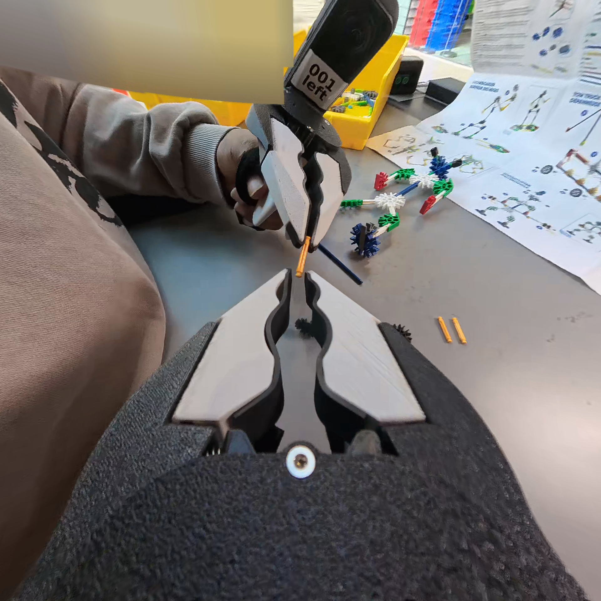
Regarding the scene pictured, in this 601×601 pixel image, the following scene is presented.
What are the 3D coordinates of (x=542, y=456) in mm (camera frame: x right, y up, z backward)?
(168, -108, -175)

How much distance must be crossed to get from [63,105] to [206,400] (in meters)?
0.36

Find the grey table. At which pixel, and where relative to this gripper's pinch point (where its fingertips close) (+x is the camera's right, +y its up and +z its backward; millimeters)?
[501,388], offset (161, -85, -50)

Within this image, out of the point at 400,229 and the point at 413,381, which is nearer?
the point at 413,381

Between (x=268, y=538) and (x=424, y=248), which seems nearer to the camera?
(x=268, y=538)

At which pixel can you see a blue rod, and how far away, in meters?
(341, 266), 0.277 meters

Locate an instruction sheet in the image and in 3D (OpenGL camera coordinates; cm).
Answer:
[520, 146], at (36.4, 25.5, -41.8)

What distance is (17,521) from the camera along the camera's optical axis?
0.12 metres

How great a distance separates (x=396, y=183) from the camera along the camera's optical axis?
376 millimetres

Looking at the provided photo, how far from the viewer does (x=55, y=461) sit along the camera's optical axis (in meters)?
0.13

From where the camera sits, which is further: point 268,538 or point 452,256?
point 452,256

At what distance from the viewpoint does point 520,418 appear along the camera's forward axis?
7.47 inches

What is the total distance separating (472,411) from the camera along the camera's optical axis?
0.07 m

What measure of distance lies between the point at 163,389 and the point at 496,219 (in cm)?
41.5

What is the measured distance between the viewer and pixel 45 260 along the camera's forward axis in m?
0.15

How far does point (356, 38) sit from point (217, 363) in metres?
0.23

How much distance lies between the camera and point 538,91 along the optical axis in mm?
389

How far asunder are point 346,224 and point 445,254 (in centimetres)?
12.1

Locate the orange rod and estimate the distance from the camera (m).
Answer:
[302, 257], 0.147 m

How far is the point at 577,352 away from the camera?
0.729ft

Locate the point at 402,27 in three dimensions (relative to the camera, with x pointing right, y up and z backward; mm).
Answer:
(1550, 4160, -3836)
